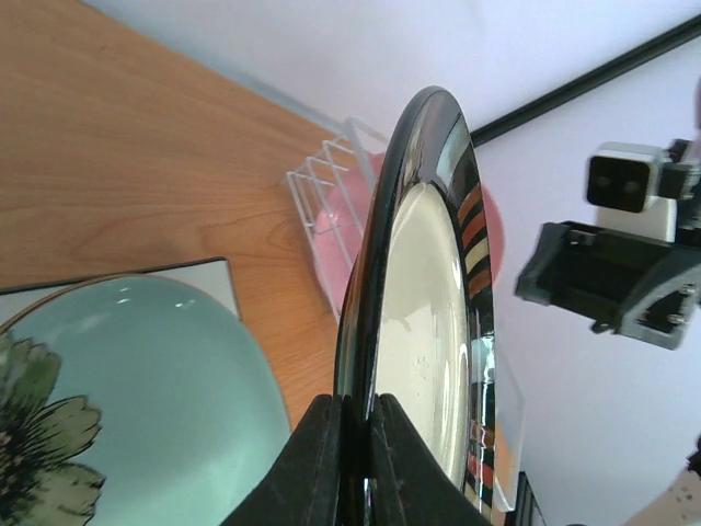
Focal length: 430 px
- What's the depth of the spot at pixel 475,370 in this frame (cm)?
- 25.5 cm
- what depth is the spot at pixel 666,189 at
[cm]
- 28.2 cm
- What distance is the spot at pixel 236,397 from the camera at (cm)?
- 27.0 cm
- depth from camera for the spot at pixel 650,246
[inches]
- 11.5 in
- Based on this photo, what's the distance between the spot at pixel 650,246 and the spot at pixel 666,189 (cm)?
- 3.9 cm
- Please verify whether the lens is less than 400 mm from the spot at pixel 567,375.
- no
